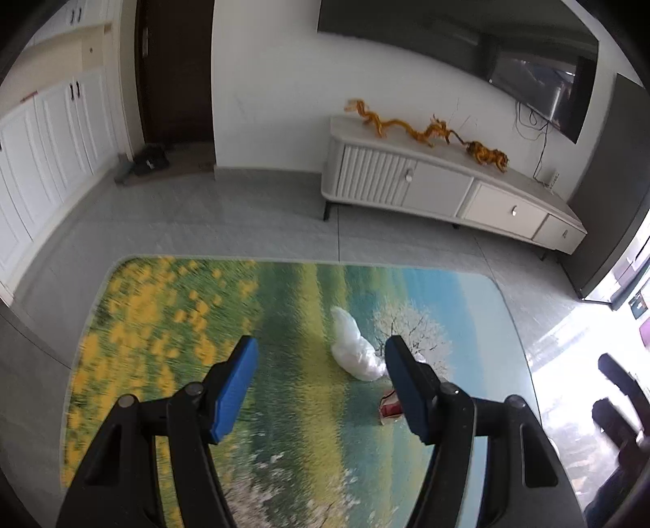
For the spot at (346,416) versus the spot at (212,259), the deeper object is the spot at (212,259).
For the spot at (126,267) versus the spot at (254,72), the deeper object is the spot at (254,72).
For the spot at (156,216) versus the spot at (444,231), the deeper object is the spot at (444,231).
